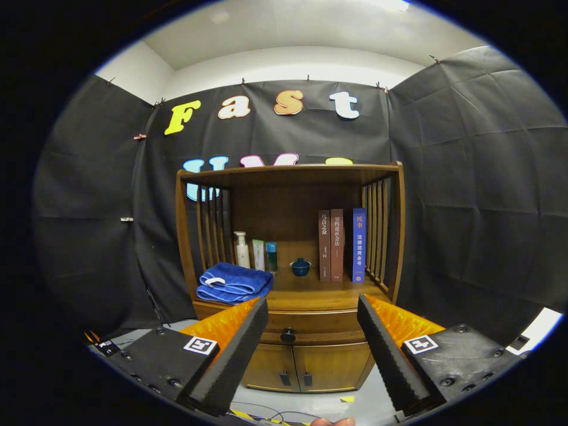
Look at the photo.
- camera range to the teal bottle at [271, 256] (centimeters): 67
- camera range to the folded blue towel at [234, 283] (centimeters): 48
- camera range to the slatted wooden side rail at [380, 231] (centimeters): 51
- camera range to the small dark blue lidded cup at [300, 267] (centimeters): 65
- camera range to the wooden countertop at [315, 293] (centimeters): 51
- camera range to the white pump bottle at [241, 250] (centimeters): 68
